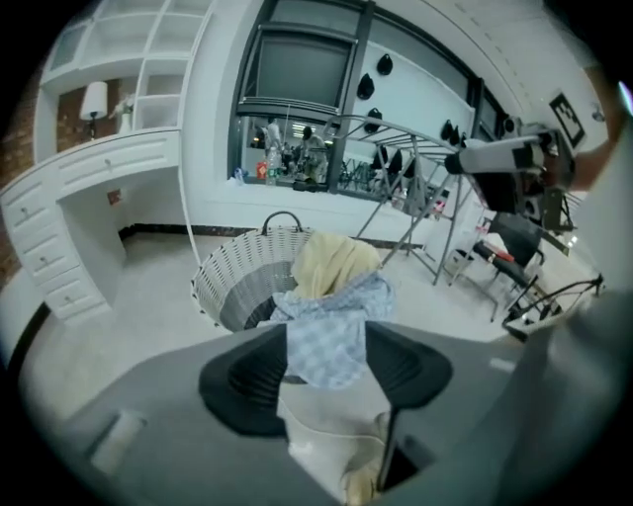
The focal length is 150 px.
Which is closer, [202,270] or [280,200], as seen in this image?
[202,270]

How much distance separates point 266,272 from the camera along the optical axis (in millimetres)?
495

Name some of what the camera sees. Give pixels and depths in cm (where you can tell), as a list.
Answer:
- blue garment [331,321]
- basket [232,277]: 38.1 cm
- beige garment [331,262]: 46.2 cm

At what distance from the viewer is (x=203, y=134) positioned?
27.06 inches

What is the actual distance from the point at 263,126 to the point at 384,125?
1190 mm

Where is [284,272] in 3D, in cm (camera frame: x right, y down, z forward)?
(-14.3, 8.8, 53.3)

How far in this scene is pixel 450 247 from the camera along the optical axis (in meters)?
1.219

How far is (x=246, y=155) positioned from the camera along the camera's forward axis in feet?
3.924

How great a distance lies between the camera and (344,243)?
454 millimetres

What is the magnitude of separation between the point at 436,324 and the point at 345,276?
76.0 centimetres

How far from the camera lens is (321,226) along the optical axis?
118.2 cm

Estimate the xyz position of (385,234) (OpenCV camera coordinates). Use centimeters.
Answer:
(57.2, -12.5, 132.2)

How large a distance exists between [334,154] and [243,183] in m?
0.814

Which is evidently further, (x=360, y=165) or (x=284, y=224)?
(x=360, y=165)

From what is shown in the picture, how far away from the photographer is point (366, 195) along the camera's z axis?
1.455m

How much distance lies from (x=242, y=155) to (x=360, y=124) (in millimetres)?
1129

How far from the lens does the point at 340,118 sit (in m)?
0.455

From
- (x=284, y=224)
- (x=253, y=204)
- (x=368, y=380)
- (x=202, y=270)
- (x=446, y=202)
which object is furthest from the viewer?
(x=446, y=202)
